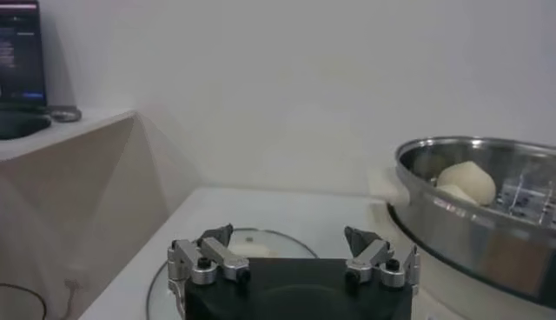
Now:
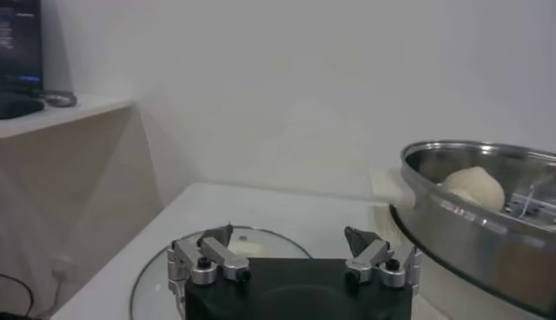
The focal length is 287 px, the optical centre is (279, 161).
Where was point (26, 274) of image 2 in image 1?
[38, 284]
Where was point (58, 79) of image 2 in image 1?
[60, 93]
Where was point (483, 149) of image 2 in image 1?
[474, 143]
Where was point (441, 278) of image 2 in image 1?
[437, 270]
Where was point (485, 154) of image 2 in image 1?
[475, 148]
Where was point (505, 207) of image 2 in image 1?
[496, 198]
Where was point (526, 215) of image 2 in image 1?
[517, 205]
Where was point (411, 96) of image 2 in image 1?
[405, 94]
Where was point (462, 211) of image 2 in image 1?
[453, 208]
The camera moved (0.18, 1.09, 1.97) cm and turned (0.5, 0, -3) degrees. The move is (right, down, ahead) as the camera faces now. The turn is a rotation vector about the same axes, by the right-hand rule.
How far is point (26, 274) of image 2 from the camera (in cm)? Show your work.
In image 1: (38, 284)
Lens distortion: small
With the camera's turn undone = (38, 284) rotated by (-0.5, 0, 3) degrees = (31, 274)
Disparity in x = 31 - 26 = 5 px, too small to triangulate
Depth ≈ 103.5 cm
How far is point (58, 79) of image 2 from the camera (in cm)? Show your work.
In image 1: (60, 93)
Lens distortion: small
With the camera's turn undone = (60, 93) rotated by (-0.5, 0, 3) degrees = (64, 84)
Disparity in x = 64 - 58 = 6 px, too small to triangulate
Depth ≈ 75.3 cm
